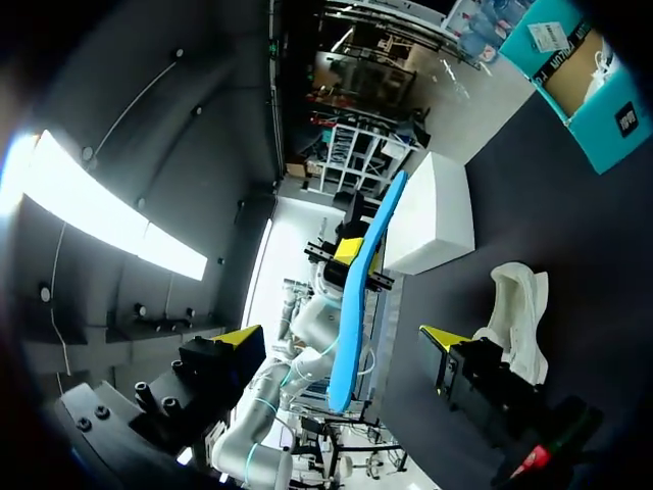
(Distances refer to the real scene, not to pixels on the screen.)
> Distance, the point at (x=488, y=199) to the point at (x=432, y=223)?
About 18.5 cm
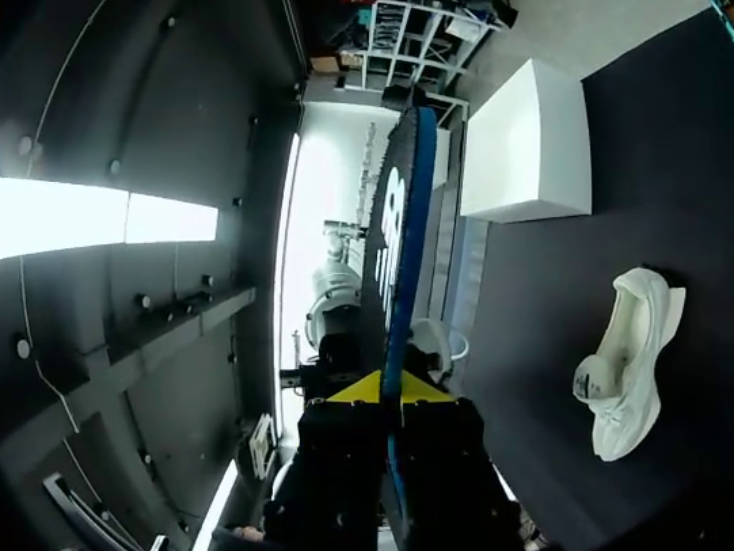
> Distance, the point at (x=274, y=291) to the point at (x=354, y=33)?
About 420.8 cm
